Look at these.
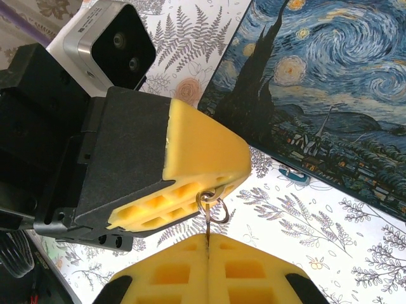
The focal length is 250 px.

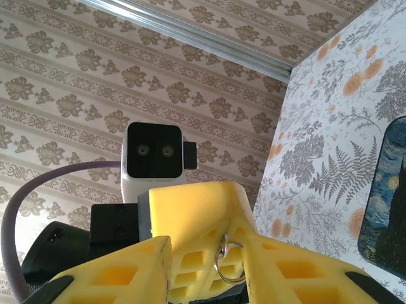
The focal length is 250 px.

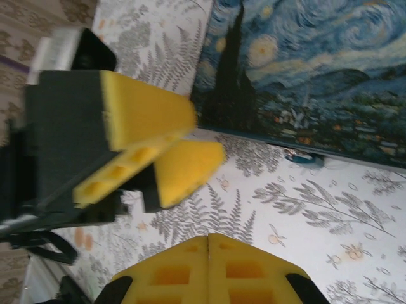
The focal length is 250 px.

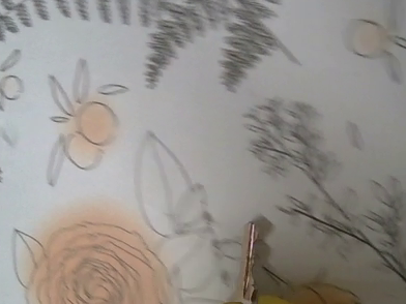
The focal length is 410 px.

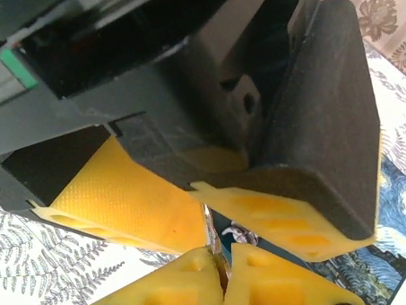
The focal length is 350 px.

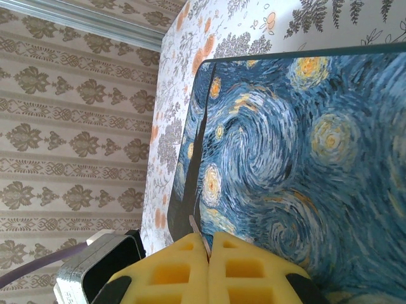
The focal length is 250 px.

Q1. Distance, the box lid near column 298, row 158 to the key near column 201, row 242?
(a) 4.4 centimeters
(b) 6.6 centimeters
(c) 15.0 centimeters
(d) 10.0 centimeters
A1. (a)

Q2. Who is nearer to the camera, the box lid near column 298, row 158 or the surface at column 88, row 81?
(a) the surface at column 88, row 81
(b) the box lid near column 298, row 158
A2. (b)

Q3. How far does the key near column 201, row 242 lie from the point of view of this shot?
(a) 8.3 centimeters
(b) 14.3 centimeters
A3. (a)

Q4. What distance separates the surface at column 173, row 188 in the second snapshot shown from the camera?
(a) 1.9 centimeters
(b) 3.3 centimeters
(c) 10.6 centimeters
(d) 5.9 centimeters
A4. (c)

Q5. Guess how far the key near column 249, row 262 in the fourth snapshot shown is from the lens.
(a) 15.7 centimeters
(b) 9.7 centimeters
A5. (b)

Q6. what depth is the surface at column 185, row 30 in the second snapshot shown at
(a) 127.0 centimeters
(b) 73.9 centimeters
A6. (b)

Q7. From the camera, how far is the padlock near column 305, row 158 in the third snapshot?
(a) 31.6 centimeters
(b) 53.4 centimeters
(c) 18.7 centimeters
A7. (c)

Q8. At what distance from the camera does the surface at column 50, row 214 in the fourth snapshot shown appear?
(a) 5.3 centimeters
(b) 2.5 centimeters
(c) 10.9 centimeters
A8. (c)

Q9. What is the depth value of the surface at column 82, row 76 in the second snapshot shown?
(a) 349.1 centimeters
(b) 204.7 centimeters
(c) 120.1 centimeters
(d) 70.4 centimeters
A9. (d)

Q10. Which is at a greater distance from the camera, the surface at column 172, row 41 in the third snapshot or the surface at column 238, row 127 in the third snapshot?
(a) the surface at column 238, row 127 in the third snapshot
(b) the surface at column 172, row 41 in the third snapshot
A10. (b)

